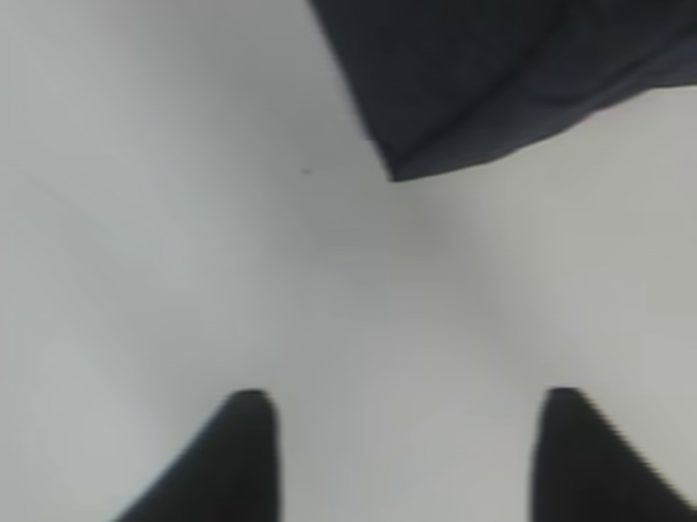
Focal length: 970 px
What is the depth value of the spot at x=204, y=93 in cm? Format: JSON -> {"estimate_cm": 33.3}
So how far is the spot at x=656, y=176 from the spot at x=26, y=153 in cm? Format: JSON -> {"estimate_cm": 21.8}
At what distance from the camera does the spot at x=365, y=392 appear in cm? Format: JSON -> {"estimate_cm": 33.0}
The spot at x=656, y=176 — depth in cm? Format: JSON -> {"estimate_cm": 34.5}
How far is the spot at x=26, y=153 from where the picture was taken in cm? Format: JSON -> {"estimate_cm": 32.6}
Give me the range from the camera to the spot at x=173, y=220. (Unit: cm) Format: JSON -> {"estimate_cm": 32.8}
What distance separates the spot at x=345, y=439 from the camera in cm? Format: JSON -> {"estimate_cm": 32.8}
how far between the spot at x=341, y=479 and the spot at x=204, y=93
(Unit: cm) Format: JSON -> {"estimate_cm": 13.8}
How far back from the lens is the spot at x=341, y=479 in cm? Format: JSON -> {"estimate_cm": 32.7}
